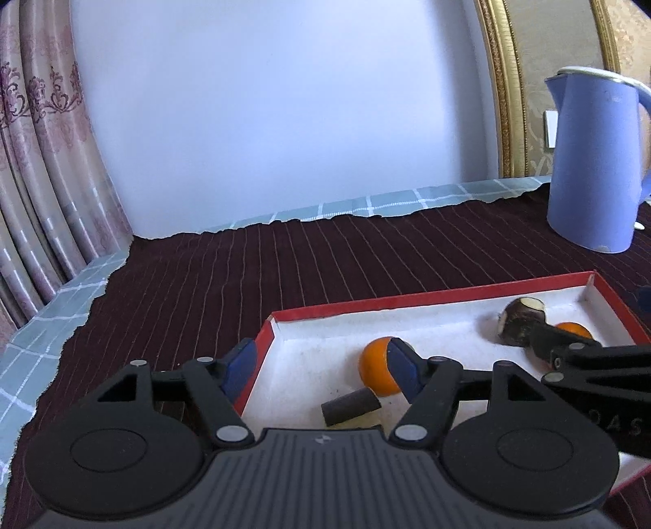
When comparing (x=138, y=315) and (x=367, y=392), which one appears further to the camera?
(x=138, y=315)

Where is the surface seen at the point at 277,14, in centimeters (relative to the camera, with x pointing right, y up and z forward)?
(-11.5, 63.9, 54.9)

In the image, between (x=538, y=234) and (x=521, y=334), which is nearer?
(x=521, y=334)

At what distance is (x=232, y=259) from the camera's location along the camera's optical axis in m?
0.445

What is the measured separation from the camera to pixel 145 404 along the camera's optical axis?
6.6 centimetres

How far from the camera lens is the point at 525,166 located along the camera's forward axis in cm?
56.7

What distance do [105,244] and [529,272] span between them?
122.2 cm

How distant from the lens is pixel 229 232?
53.6cm

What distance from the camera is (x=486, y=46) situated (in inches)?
17.57

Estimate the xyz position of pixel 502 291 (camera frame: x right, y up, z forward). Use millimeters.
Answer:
(153, -17, 227)

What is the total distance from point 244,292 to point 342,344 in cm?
15.9

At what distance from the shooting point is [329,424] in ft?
0.557

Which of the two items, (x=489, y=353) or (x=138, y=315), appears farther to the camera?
(x=138, y=315)

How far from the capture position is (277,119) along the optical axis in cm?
71.3

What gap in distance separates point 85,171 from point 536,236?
4.208 feet

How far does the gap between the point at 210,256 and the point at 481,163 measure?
68.5 cm

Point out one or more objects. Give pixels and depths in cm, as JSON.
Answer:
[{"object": "tray", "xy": [447, 293], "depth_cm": 23.7}]

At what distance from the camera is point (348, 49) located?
587 mm
